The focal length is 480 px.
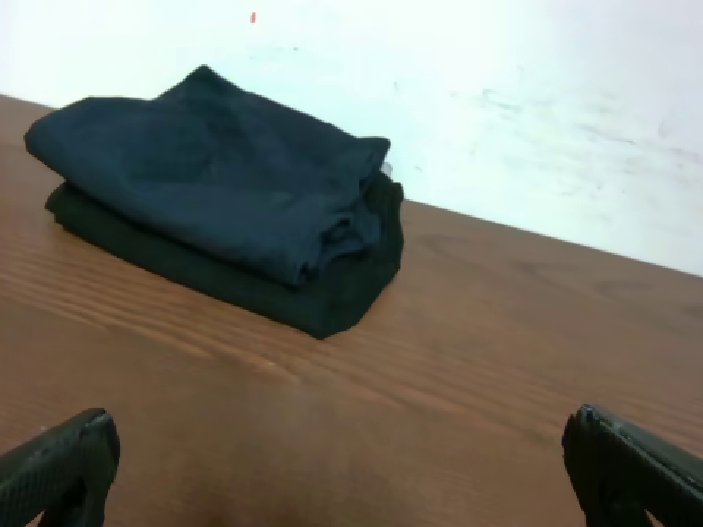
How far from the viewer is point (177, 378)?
0.304 m

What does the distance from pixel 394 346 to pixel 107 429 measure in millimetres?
299

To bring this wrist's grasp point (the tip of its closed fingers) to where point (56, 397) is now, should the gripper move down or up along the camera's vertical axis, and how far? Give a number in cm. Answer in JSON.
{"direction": "down", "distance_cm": 4.4}

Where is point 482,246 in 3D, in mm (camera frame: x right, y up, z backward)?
(153, 20, -560)

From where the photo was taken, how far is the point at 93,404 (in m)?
0.274

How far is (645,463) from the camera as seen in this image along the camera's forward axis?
7.3 centimetres

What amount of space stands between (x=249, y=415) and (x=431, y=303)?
20.6 cm

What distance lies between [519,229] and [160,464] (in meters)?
0.515

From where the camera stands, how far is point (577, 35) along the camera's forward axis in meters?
0.507

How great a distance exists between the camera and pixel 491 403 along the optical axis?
349 millimetres

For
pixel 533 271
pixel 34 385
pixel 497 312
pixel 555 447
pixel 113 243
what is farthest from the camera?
pixel 533 271

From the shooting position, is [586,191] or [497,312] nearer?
[497,312]

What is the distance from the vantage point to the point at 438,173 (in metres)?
0.603

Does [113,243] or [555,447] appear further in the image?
[113,243]

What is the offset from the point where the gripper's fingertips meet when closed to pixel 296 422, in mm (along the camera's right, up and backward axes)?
(-32, -66, -202)

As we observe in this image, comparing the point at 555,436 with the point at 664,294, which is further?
the point at 664,294

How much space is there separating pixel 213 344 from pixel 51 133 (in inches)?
8.49

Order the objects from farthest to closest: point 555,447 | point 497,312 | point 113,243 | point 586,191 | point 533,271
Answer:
point 586,191 > point 533,271 > point 497,312 > point 113,243 > point 555,447

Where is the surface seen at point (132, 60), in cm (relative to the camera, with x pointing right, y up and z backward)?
(-26.9, 24.9, -57.7)

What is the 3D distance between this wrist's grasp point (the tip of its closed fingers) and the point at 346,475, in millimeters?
200

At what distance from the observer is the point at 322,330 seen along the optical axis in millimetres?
361

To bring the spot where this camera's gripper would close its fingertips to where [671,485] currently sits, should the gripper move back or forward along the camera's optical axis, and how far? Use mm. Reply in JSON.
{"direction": "back", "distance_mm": 28}

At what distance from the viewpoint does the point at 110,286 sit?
361mm

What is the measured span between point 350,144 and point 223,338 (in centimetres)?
26.4

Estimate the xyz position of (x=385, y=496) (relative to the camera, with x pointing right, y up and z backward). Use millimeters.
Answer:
(19, -132, -269)

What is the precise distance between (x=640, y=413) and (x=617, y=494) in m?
0.360

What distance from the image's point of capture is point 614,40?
1.657ft
